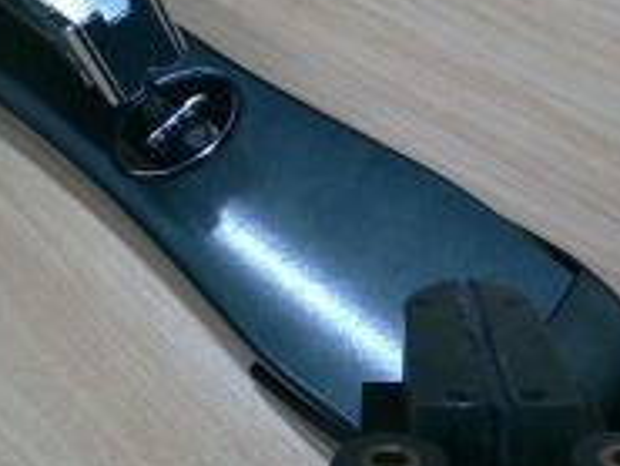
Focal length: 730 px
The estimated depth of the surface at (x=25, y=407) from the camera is 14.5 cm.
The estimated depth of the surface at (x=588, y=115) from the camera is 15.2 cm.
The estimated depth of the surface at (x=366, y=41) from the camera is 17.9 cm.
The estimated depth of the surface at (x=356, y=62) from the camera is 17.6 cm.
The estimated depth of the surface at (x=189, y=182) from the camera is 14.6 cm.
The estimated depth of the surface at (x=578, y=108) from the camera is 15.4 cm.
